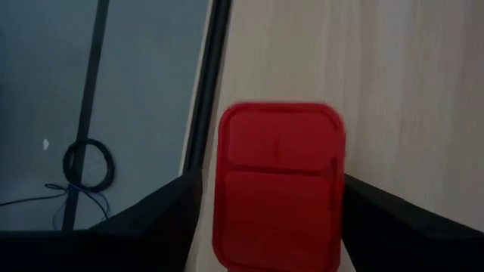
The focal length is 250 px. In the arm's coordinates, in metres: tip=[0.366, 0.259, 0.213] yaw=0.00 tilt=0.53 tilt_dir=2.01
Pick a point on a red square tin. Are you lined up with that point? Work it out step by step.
Red square tin: pixel (279, 187)
Spot straight below the gripper: (266, 180)
Error right in the picture ≈ 0.008 m
Error up in the picture ≈ -0.001 m
Picture right, in the arm's axes = (cos(yaw), sin(yaw)) = (cos(0.00), sin(0.00)) = (1.000, 0.000)
Picture up, in the arm's axes = (-sin(yaw), cos(yaw)) = (0.000, 1.000)
Move = error right × picture right + error up × picture up = 0.008 × (1.000, 0.000) + (-0.001) × (0.000, 1.000) = (0.008, -0.001) m
New position = tip + move = (0.366, 0.259) + (0.008, -0.001) = (0.374, 0.258) m
Distance to move = √(0.008² + (-0.001)²) = 0.008 m
Lined up (within 0.02 m)? 0.008 < 0.02, so yes
